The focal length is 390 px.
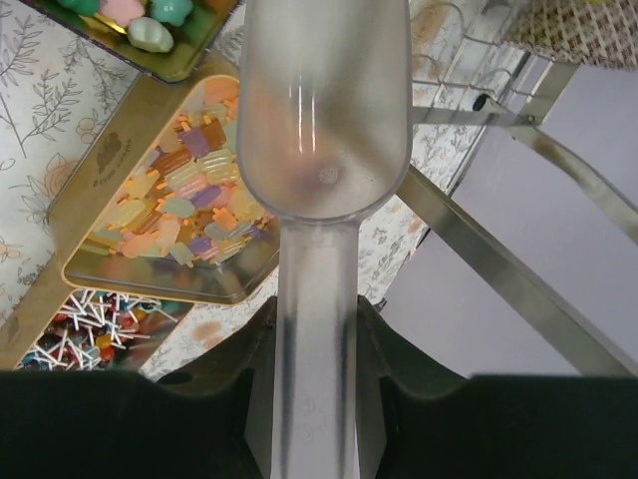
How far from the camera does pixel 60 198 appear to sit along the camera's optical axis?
0.274 metres

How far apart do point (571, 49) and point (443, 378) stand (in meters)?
0.324

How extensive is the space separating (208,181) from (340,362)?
243mm

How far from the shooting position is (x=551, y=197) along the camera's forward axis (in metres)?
0.511

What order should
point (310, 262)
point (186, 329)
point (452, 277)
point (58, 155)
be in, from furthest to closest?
point (452, 277), point (186, 329), point (58, 155), point (310, 262)

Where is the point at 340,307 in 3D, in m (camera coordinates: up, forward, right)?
(-0.019, 0.119, 0.006)

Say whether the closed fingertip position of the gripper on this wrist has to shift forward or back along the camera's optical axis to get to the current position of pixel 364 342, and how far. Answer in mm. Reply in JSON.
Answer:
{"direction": "back", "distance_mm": 38}

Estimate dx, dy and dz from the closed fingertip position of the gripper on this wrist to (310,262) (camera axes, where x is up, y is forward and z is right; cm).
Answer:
(1.4, -3.3, -0.1)

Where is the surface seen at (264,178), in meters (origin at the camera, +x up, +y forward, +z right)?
(0.019, 0.116, -0.016)

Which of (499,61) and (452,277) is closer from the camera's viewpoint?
(499,61)

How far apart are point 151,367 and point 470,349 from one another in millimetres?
658

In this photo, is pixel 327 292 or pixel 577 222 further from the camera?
pixel 577 222

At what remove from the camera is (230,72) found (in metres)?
0.223

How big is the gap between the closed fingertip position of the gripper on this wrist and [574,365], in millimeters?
137

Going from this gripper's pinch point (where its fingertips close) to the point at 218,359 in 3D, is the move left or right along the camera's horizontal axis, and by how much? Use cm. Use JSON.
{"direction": "left", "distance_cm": 2.1}

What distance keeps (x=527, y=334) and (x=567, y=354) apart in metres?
0.423

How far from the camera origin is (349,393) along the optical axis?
12.0cm

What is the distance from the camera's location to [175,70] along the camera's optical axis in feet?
0.705

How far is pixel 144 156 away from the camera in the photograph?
227 millimetres

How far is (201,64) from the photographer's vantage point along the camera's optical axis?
22.0cm

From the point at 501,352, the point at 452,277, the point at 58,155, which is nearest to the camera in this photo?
the point at 58,155

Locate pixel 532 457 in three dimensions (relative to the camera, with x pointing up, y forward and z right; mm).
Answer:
(-23, 42, 23)

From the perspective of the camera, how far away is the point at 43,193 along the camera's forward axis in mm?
270

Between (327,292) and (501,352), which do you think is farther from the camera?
(501,352)

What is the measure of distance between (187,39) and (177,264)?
20.9cm

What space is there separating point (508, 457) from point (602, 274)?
0.533 m

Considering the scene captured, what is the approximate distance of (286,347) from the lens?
0.385ft
